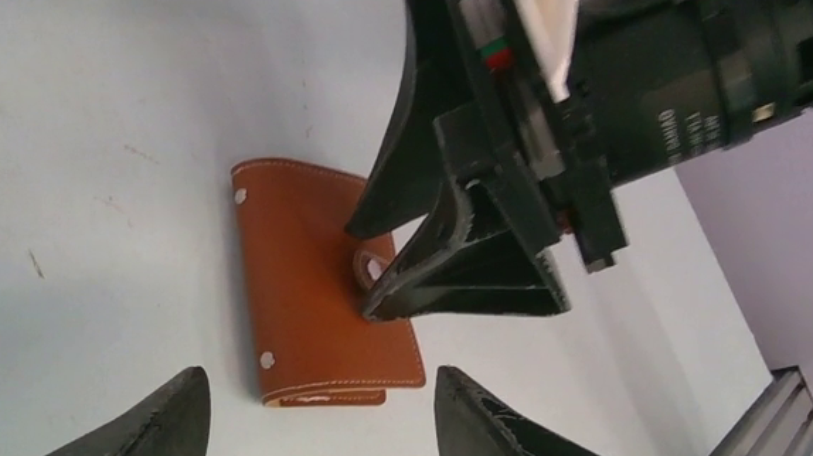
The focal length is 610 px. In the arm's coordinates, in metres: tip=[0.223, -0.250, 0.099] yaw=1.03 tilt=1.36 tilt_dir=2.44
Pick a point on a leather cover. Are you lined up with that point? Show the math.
Leather cover: at (334, 357)
Where the gripper would land if lowered straight down: (168, 447)
Offset right in the picture ≈ 0.054 m
Offset up in the picture ≈ 0.037 m
Picture right, in the arm's axes = (cos(yaw), sin(yaw)) = (cos(1.03), sin(1.03)) = (0.515, 0.857)
Picture up, in the arm's axes = (-sin(yaw), cos(yaw)) = (-0.857, 0.515)
Move = offset right · picture right + offset up · picture up = 0.054 · (0.515, 0.857) + 0.037 · (-0.857, 0.515) = (-0.004, 0.065) m
Target = tip + move = (0.223, -0.250) + (-0.004, 0.065) = (0.219, -0.185) m
Length of the move = √((-0.004)² + 0.065²) = 0.065 m
Lined up (within 0.02 m)? 0.065 ≥ 0.02, so no
